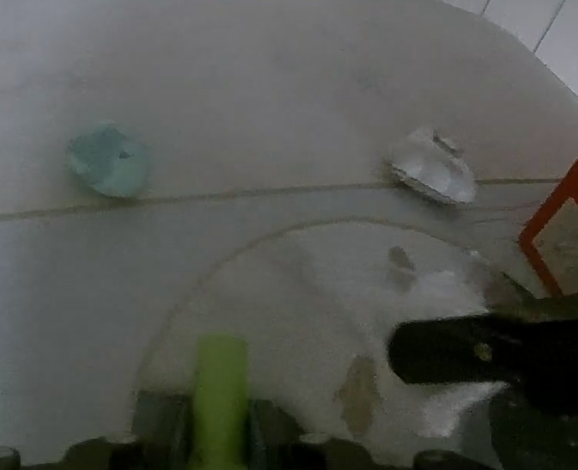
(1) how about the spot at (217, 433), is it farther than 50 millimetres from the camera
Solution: Yes
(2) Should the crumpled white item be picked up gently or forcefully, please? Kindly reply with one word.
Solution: Gently
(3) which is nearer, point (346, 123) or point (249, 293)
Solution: point (249, 293)
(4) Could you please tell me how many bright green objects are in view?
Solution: Just one
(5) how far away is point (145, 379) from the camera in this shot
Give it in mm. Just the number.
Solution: 179
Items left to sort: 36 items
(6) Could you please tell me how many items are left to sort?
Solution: 36 items
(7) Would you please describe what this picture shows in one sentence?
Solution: A dim, blurry view shows a pale surface with a crumpled light teal item, a crumpled white item, a bright green stick-like object, a dark object at the right and part of a red-orange edged item.
